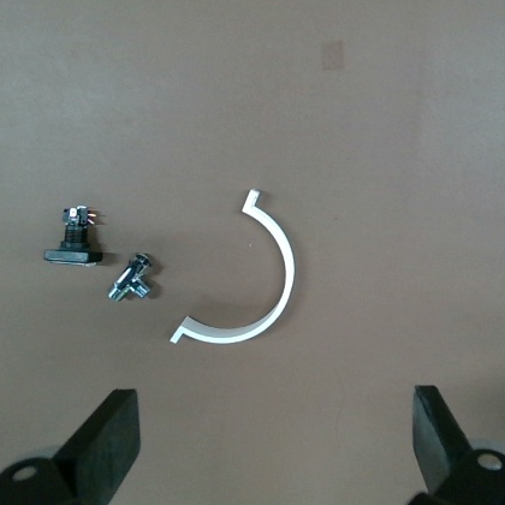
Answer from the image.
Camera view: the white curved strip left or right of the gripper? left
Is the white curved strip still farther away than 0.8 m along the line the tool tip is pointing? no
